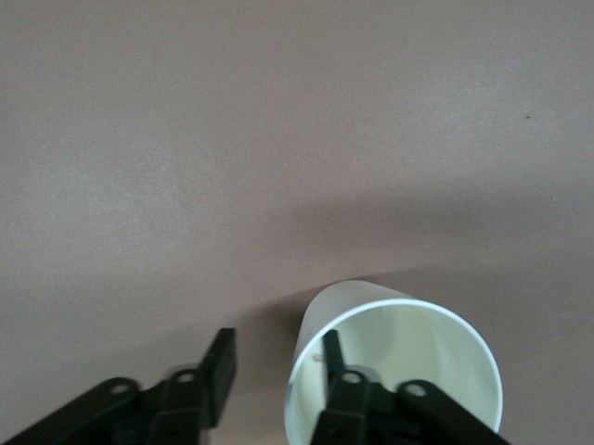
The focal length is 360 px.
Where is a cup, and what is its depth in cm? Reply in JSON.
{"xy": [399, 337], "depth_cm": 19.9}
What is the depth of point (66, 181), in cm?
19.5
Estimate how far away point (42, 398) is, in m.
0.201
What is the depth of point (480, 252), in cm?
20.6
